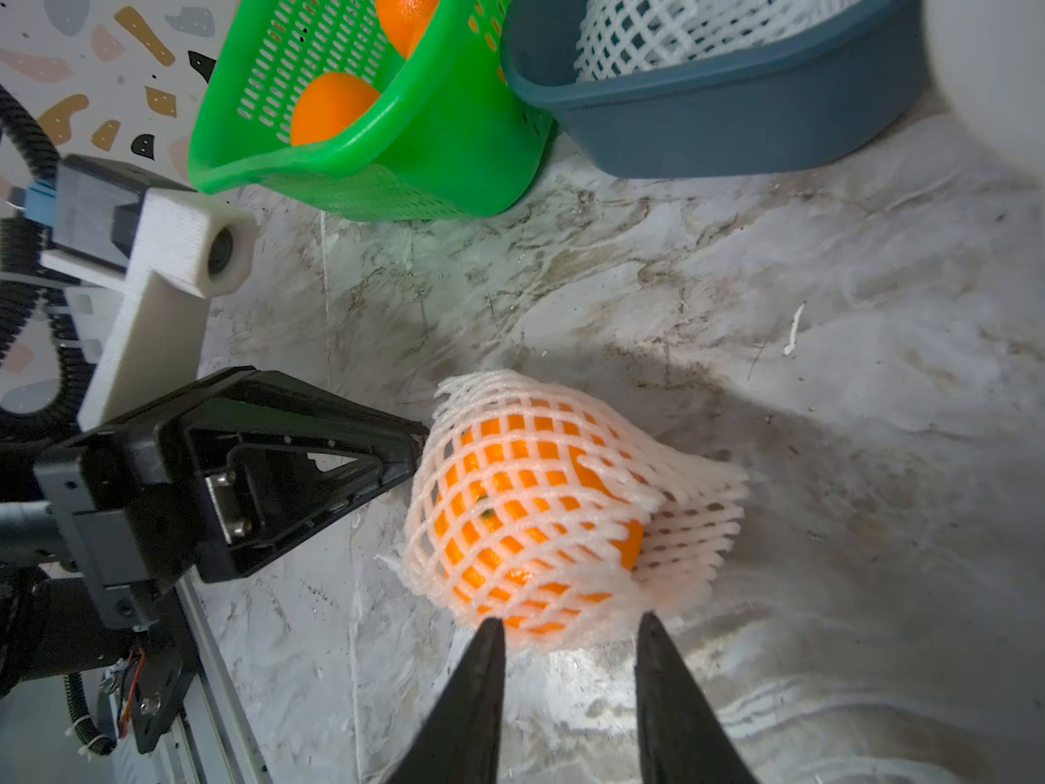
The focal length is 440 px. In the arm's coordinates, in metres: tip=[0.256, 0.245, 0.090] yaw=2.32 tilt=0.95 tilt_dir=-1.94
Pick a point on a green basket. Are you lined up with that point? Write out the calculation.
Green basket: at (441, 153)
Where the gripper would land if it went straight down: (683, 612)
Error right in the picture ≈ -0.077 m
Error up in the picture ≈ 0.179 m
Picture right, in the arm's axes = (cos(yaw), sin(yaw)) = (cos(2.32), sin(2.32)) = (-0.681, 0.732)
Picture up, in the arm's axes = (-sin(yaw), cos(yaw)) = (-0.732, -0.681)
Move = error right · picture right + error up · picture up = -0.077 · (-0.681, 0.732) + 0.179 · (-0.732, -0.681) = (-0.079, -0.178) m
Target = tip + move = (0.256, 0.245) + (-0.079, -0.178) = (0.177, 0.067) m
Length of the move = √((-0.079)² + (-0.178)²) = 0.195 m
Lined up (within 0.02 m)? 0.195 ≥ 0.02, so no
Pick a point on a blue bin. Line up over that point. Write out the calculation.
Blue bin: at (776, 107)
Where the gripper would land if it went straight down: (683, 612)
Error right in the picture ≈ 0.058 m
Error up in the picture ≈ 0.144 m
Picture right, in the arm's axes = (cos(yaw), sin(yaw)) = (cos(2.32), sin(2.32)) = (-0.681, 0.732)
Picture up, in the arm's axes = (-sin(yaw), cos(yaw)) = (-0.732, -0.681)
Move = error right · picture right + error up · picture up = 0.058 · (-0.681, 0.732) + 0.144 · (-0.732, -0.681) = (-0.145, -0.056) m
Target = tip + move = (0.256, 0.245) + (-0.145, -0.056) = (0.111, 0.189) m
Length of the move = √((-0.145)² + (-0.056)²) = 0.155 m
Lined up already (within 0.02 m)? 0.155 ≥ 0.02, so no
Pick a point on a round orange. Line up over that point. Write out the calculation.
Round orange: at (337, 96)
Where the gripper would land if it went straight down: (683, 612)
Error right in the picture ≈ -0.176 m
Error up in the picture ≈ 0.273 m
Picture right, in the arm's axes = (cos(yaw), sin(yaw)) = (cos(2.32), sin(2.32)) = (-0.681, 0.732)
Picture up, in the arm's axes = (-sin(yaw), cos(yaw)) = (-0.732, -0.681)
Move = error right · picture right + error up · picture up = -0.176 · (-0.681, 0.732) + 0.273 · (-0.732, -0.681) = (-0.080, -0.315) m
Target = tip + move = (0.256, 0.245) + (-0.080, -0.315) = (0.176, -0.070) m
Length of the move = √((-0.080)² + (-0.315)²) = 0.325 m
Lined up already (within 0.02 m)? 0.325 ≥ 0.02, so no
